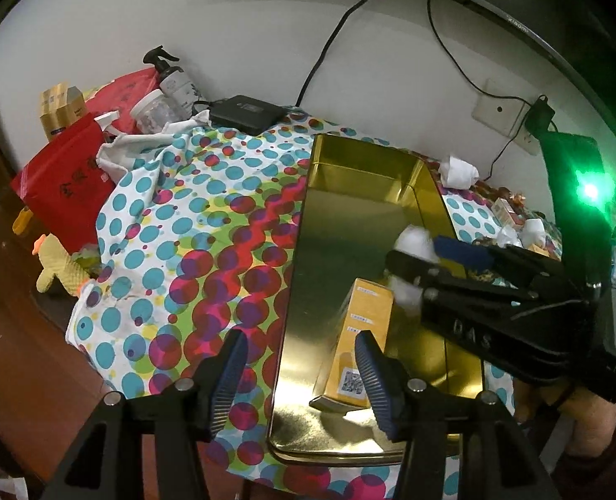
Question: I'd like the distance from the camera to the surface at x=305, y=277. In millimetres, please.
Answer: 231 mm.

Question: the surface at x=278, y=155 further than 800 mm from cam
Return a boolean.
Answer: False

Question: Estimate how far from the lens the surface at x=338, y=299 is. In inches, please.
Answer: 8.8 in.

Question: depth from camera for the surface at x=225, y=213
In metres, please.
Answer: 0.270 m.

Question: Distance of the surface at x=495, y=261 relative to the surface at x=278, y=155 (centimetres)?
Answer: 30.3 cm.

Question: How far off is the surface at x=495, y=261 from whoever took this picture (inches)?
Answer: 6.0 in.

